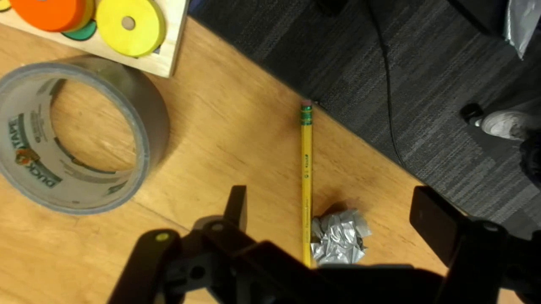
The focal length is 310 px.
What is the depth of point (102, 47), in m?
0.19
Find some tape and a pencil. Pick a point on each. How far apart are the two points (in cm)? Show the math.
Tape: pixel (76, 189), depth: about 20.7 cm
Pencil: pixel (307, 104), depth: about 21.8 cm
Offset across the image: about 16.6 cm
Depth offset = 21.8 - 20.7 = 1.1 cm
Total distance = sqrt(offset across the image^2 + depth offset^2) = sqrt(16.6^2 + 1.1^2) = 16.6 cm
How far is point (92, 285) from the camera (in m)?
0.28
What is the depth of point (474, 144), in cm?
119.8
